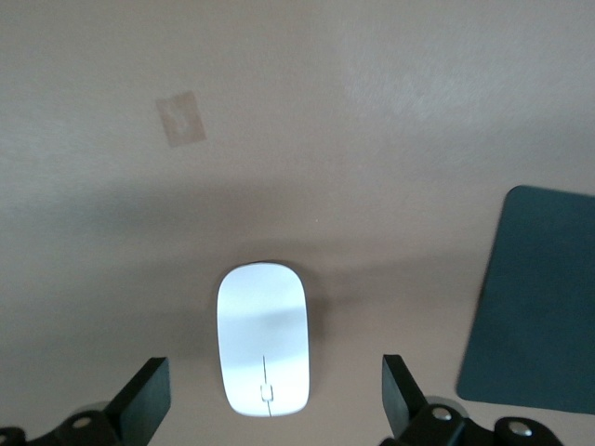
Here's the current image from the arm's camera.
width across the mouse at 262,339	6 centimetres
